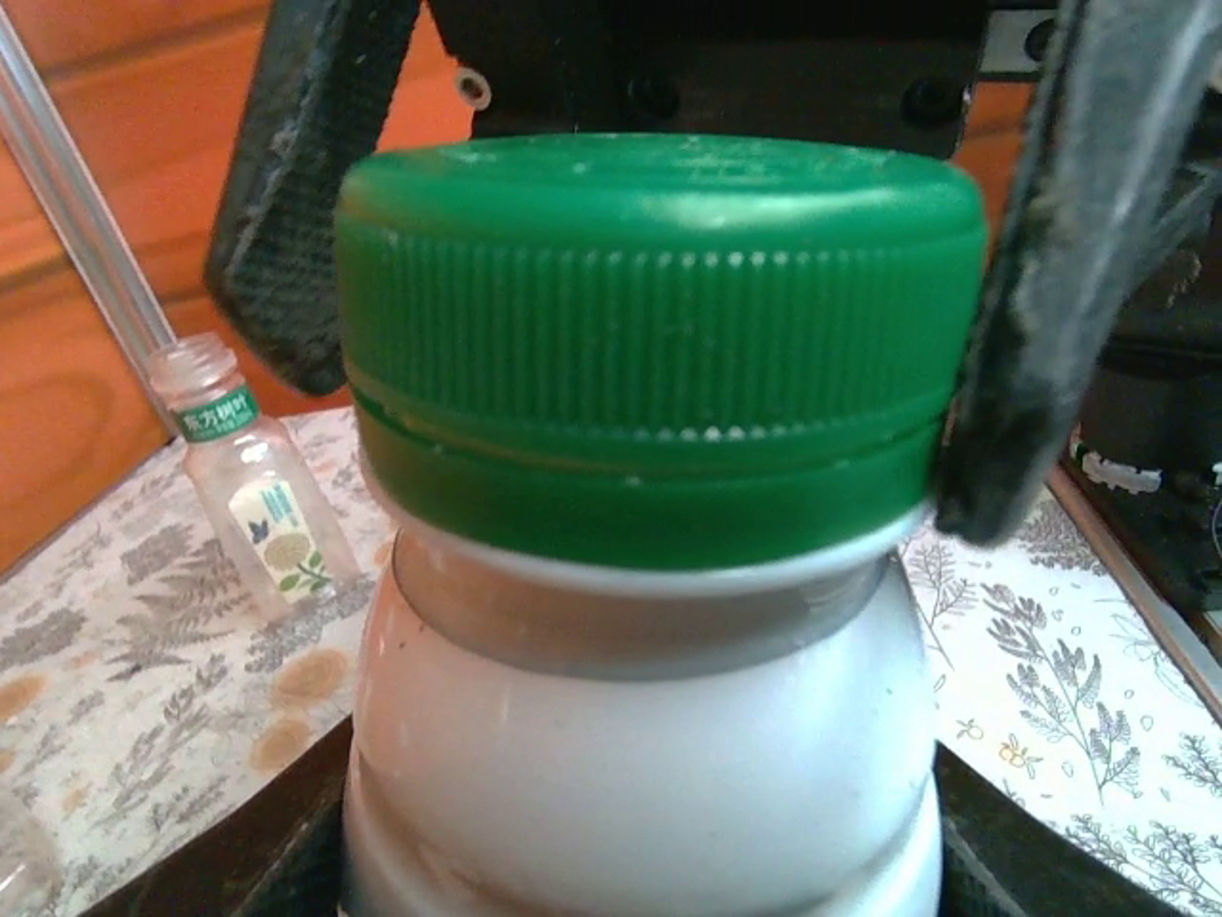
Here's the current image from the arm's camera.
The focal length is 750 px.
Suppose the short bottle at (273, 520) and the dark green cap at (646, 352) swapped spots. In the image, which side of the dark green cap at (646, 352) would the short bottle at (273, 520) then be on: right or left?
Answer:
Right.
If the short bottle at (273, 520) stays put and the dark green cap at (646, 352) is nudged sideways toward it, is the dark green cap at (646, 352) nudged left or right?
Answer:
Left.
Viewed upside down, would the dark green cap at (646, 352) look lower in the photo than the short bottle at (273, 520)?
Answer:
Yes.
